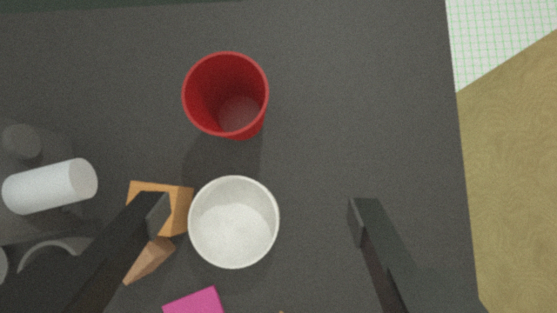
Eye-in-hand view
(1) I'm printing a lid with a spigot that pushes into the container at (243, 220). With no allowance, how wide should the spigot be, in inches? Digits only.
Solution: 3.5
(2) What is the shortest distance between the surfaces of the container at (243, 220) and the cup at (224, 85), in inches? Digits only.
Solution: 1.5
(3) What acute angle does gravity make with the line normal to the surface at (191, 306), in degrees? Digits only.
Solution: 0
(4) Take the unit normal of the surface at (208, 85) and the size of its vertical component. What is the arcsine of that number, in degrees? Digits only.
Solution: 8
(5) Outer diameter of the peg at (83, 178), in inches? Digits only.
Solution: 1.5
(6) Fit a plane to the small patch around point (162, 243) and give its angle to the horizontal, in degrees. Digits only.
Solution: 90
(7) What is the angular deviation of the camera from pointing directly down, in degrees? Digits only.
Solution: 8
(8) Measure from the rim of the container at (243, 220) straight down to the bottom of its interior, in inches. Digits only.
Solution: 1.3
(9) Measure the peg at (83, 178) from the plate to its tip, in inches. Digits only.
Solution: 2.4
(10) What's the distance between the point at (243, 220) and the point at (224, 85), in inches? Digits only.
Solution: 6.1
